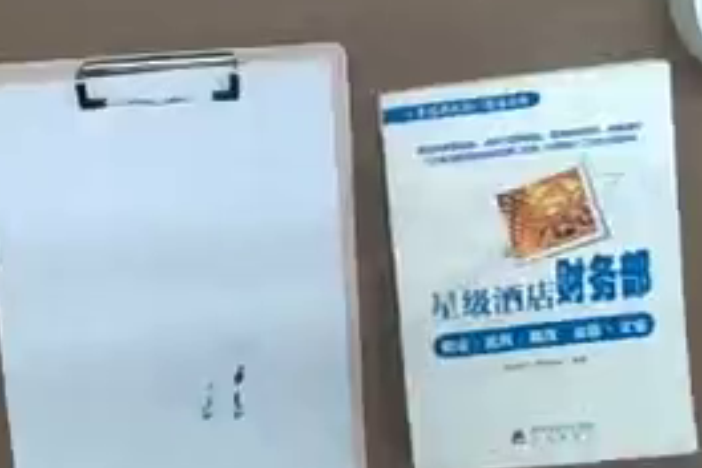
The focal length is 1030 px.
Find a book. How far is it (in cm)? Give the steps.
Location: (535, 267)
Edge pixels: (522, 75), (558, 466)
Size in the image = sqrt((558 - 522)**2 + (466 - 75)**2) = 393 px
Real size ~ 24.4 cm
Depth = focal length * real size / size in the image = 1030 * 24.4 / 393 = 63.9 cm
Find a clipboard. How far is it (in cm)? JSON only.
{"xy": [160, 293], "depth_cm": 62.8}
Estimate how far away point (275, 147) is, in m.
0.612
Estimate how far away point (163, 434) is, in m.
0.644
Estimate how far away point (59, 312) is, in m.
0.632
